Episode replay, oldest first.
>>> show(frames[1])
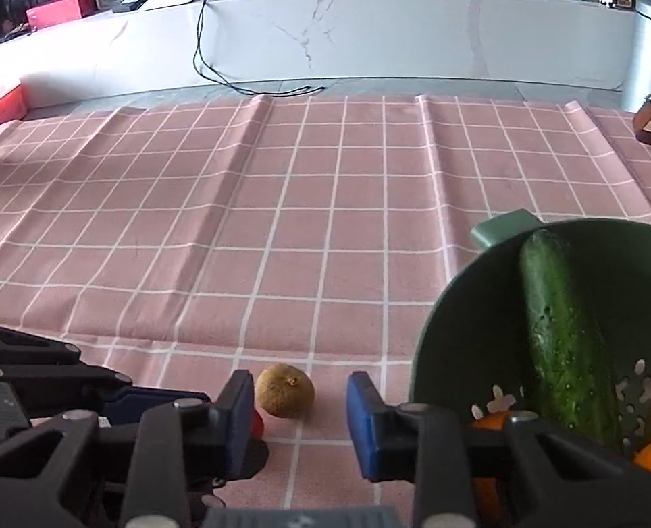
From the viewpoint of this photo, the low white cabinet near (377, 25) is 1.47m away.
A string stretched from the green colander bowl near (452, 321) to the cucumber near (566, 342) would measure 0.04m.
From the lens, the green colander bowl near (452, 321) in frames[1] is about 0.18m away.
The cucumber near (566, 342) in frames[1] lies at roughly 0.17m from the camera.
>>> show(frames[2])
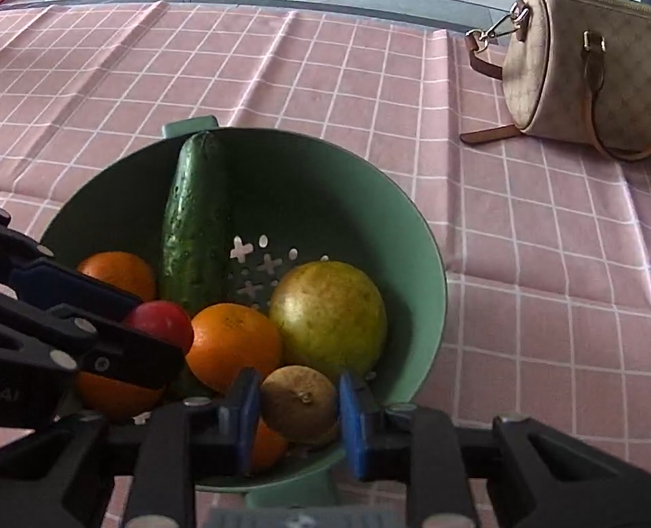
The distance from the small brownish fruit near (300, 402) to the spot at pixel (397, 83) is 0.38m.
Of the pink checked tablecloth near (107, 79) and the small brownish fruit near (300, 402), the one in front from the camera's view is the small brownish fruit.
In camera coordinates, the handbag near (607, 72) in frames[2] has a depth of 0.35m.
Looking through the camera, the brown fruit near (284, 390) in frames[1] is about 0.22m away.
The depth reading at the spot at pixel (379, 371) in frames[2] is 0.24m.
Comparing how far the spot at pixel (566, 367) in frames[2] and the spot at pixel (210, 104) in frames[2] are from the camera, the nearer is the spot at pixel (566, 367) in frames[2].
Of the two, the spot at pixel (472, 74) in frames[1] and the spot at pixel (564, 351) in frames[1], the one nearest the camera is the spot at pixel (564, 351) in frames[1].
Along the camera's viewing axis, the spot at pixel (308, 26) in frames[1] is 1.49m out.
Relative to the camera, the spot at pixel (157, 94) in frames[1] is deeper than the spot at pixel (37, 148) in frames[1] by 1.14m.
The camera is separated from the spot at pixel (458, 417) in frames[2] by 0.26m.
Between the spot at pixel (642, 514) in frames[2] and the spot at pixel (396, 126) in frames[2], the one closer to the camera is the spot at pixel (642, 514) in frames[2].
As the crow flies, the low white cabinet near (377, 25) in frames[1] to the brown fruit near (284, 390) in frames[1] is 1.51m.
